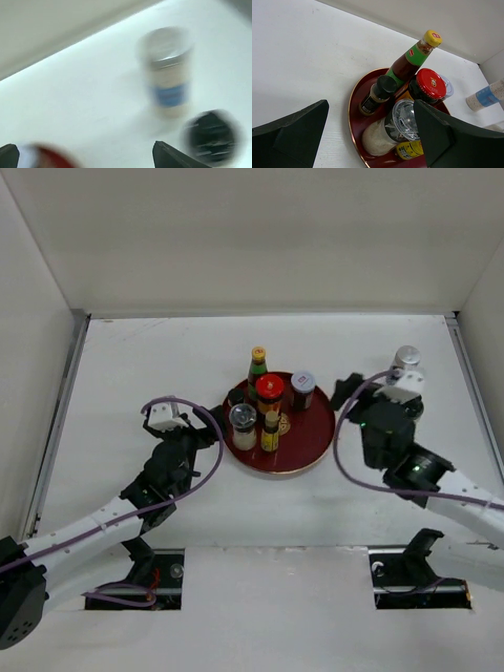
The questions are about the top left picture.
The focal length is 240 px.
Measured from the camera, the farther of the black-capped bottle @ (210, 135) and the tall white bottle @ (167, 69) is the tall white bottle.
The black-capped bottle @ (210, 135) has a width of 51 millimeters.
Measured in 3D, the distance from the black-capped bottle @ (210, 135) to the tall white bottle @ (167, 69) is 102 millimeters.
